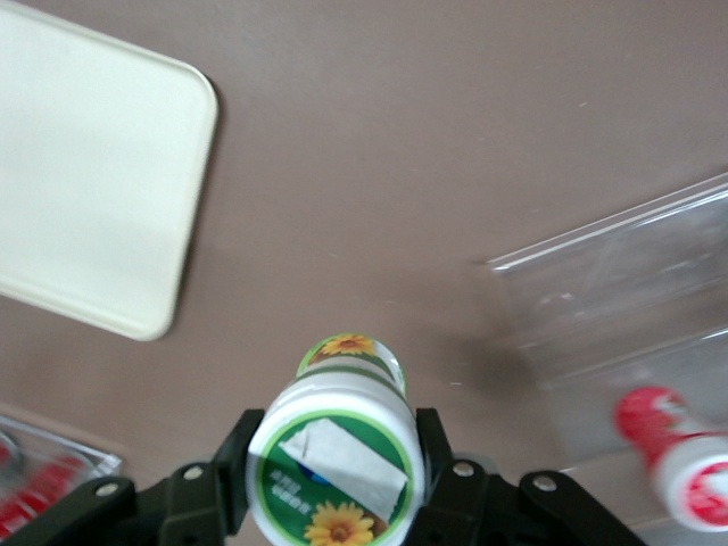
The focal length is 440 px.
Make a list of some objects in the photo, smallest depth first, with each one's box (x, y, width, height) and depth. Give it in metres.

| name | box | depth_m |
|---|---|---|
| red white bottle | [615, 387, 113, 145] | 0.256 |
| white plastic tray | [0, 0, 217, 340] | 0.404 |
| clear plastic container | [489, 174, 239, 371] | 0.407 |
| red white bottle | [0, 452, 92, 89] | 0.447 |
| clear plastic container | [0, 415, 122, 125] | 0.467 |

